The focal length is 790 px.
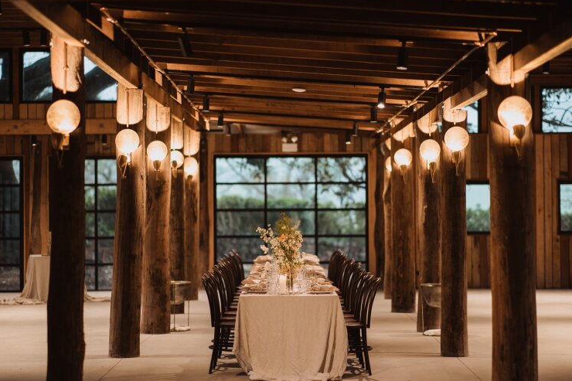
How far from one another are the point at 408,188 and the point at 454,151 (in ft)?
14.1

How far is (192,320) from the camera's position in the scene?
36.1ft

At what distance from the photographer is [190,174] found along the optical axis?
13.1m

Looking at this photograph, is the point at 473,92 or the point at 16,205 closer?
the point at 473,92

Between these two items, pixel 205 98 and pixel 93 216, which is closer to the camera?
pixel 205 98

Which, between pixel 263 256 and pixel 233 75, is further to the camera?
pixel 263 256

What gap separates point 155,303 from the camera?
9.51 metres

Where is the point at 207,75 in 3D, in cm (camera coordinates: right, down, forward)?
(-90, -132, 913)

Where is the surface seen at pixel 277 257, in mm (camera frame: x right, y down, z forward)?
(-81, 669, 7903)

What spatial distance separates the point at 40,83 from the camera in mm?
15220

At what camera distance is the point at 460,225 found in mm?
8296

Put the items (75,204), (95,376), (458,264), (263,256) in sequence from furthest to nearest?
(263,256)
(458,264)
(95,376)
(75,204)

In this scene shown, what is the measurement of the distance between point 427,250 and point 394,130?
2.71 meters

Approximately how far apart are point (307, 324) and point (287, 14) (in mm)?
2654

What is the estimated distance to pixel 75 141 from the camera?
577 cm

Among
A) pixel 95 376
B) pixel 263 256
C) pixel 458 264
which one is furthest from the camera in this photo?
pixel 263 256

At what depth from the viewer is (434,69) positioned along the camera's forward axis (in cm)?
815

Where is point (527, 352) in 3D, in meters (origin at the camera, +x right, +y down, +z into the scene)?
(1.82, 1.22, 5.97)

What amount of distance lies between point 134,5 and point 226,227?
9.96m

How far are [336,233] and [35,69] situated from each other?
6658mm

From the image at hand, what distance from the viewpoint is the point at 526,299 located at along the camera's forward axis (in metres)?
6.03

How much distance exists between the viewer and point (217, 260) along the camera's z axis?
51.6 feet

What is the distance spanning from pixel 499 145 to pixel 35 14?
11.4 feet
